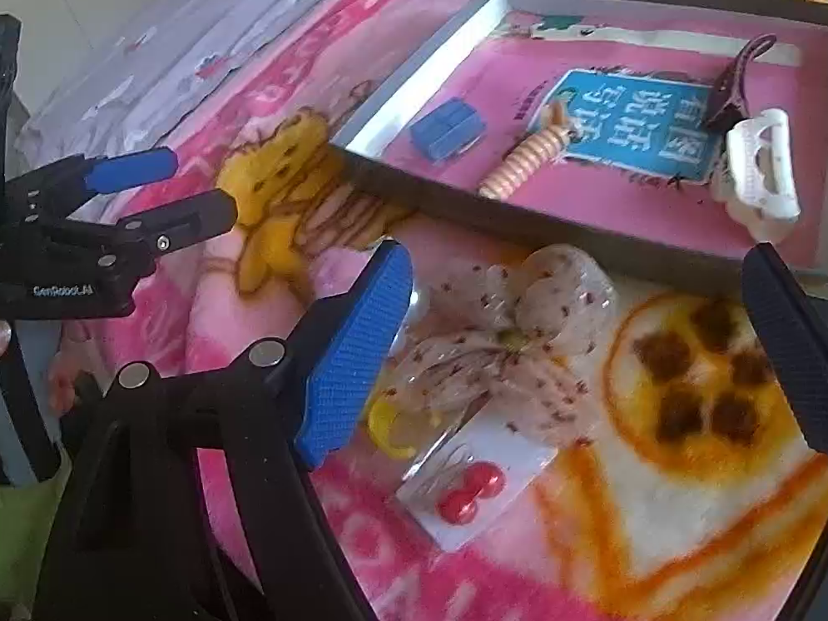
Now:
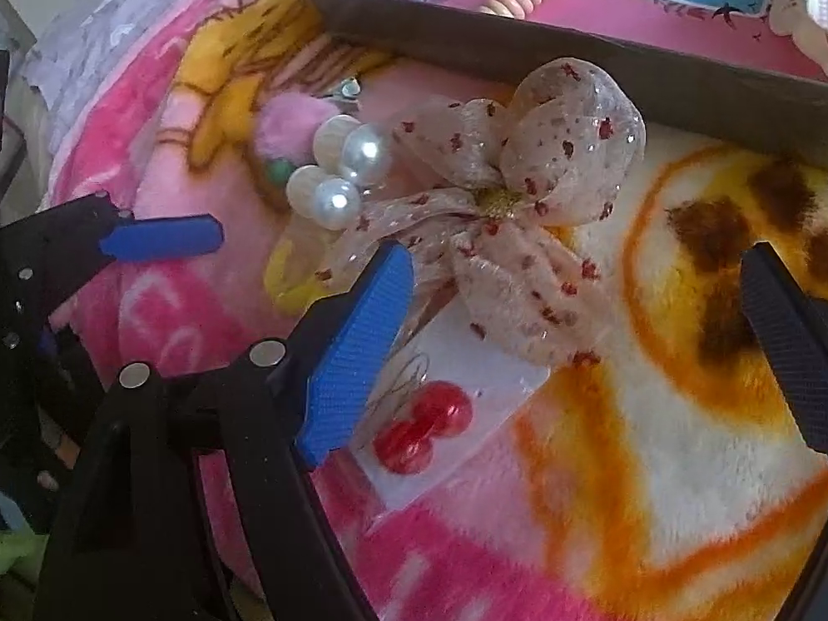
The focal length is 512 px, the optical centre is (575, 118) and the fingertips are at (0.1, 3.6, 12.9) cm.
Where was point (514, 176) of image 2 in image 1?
[526, 324]
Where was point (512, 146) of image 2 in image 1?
[523, 304]
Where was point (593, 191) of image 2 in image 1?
[582, 336]
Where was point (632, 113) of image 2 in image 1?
[606, 286]
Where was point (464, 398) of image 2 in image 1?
[499, 472]
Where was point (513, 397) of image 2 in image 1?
[532, 469]
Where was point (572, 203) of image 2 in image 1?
[568, 344]
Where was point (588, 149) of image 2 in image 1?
[578, 311]
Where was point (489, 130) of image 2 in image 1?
[506, 291]
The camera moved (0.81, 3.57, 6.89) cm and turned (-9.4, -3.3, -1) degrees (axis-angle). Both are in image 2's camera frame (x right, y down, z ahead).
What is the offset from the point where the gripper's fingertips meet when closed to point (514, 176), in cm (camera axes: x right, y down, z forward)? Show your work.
Match in image 1: (526, 324)
Lens distortion: too large to triangulate
Depth ~ 14.9 cm
Right of the camera = (x - centre x) * depth / focal length = (514 - 575) * 14.9 / 512 = -1.8 cm
Down from the camera = (y - centre y) * depth / focal length = (176 - 118) * 14.9 / 512 = 1.7 cm
From the fingertips = (right, down, depth) - fingertips = (-1.8, 1.7, 14.9) - (0.1, 3.6, 12.9) = (-1.9, -1.9, 2.0) cm
Between the fingers? no
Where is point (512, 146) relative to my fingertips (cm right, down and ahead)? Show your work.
Match in image 1: (523, 304)
Lens distortion: too large to triangulate
Depth ~ 15.2 cm
Right of the camera = (x - centre x) * depth / focal length = (512 - 575) * 15.2 / 512 = -1.9 cm
Down from the camera = (y - centre y) * depth / focal length = (146 - 118) * 15.2 / 512 = 0.8 cm
From the fingertips = (right, down, depth) - fingertips = (-1.9, 0.8, 15.2) - (0.1, 3.6, 12.9) = (-2.0, -2.8, 2.3) cm
Between the fingers? no
